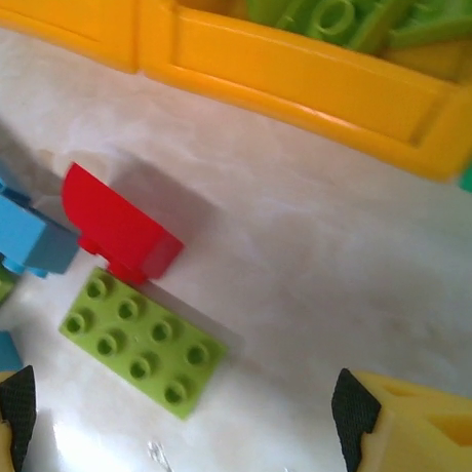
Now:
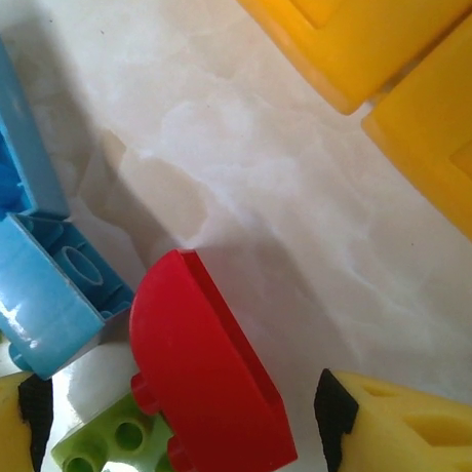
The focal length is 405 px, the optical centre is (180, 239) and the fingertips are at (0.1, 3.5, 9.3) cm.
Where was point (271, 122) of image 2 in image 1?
[124, 107]
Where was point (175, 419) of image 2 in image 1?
[105, 242]
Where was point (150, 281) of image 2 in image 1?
[66, 181]
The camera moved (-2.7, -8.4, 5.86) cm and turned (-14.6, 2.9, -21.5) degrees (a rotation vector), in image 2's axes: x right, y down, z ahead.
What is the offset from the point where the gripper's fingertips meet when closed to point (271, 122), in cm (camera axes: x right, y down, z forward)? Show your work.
In image 1: (124, 107)
Lens distortion: small
Without the rotation = (124, 107) rotated by (14.6, -2.9, 21.5) degrees = (175, -37)
Disparity in y = -37 - 122 = -159 px
Pixels from centre = -37 - 239 = -276 px
Depth = (focal length × move down - pixels from centre × move ahead) / disparity = (405 × (-8.4) - (-276) × 5.86) / (-159) = (-3402 - (-1617.36)) / (-159) = -1784.64 / (-159) = 11.2 cm
Right of the camera = (x - centre x) × depth / focal length = (271 - 180) × 11.2 / 405 = 2.5 cm
Down from the camera = (y - centre y) × depth / focal length = (122 - 239) × 11.2 / 405 = -3.2 cm
Offset = (right, down, depth) - fingertips = (2.5, -3.2, 11.2) - (0.1, 3.5, 9.3) = (2.4, -6.7, 1.9) cm
Between the fingers? no
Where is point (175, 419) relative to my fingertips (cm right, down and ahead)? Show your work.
In image 1: (105, 242)
Lens distortion: small
Without the rotation = (105, 242) rotated by (14.6, -2.9, 21.5) degrees = (105, 105)
Disparity in y = 105 - 419 = -314 px
Pixels from centre = 105 - 239 = -134 px
Depth = (focal length × move down - pixels from centre × move ahead) / disparity = (405 × (-8.4) - (-134) × 5.86) / (-314) = (-3402 - (-785.24)) / (-314) = -2616.76 / (-314) = 8.3 cm
Right of the camera = (x - centre x) × depth / focal length = (175 - 180) × 8.3 / 405 = -0.1 cm
Down from the camera = (y - centre y) × depth / focal length = (419 - 239) × 8.3 / 405 = 3.7 cm
Offset = (right, down, depth) - fingertips = (-0.1, 3.7, 8.3) - (0.1, 3.5, 9.3) = (-0.2, 0.2, -1.0) cm
Between the fingers? yes
